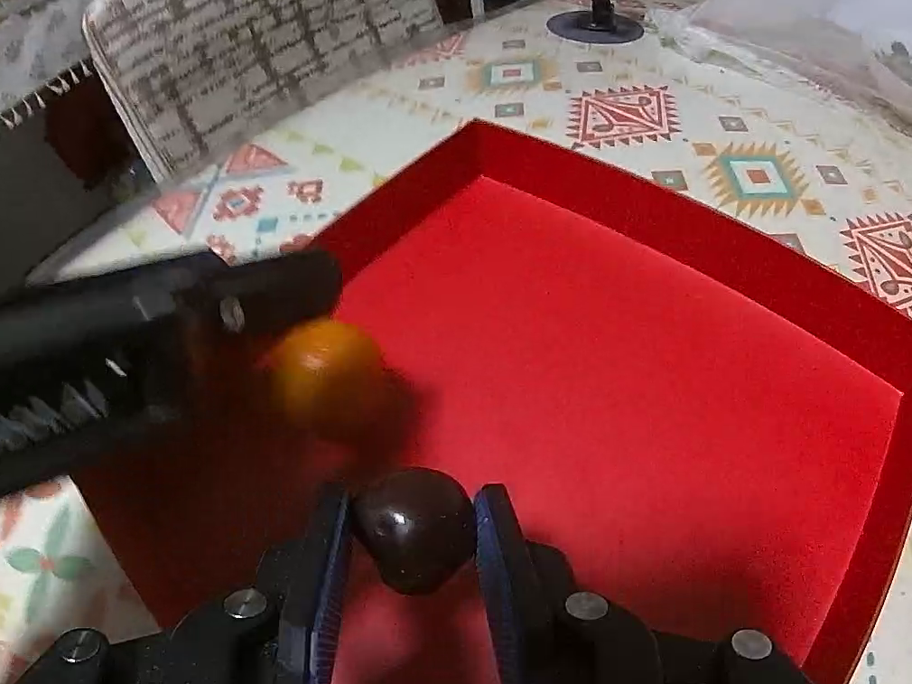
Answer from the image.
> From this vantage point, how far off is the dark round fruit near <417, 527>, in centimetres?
Its depth is about 11.1 cm.
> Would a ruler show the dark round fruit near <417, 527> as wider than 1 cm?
yes
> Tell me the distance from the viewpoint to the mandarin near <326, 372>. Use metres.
It's 0.161 m away.
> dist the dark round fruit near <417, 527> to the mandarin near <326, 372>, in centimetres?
Straight line: 6.4 cm.
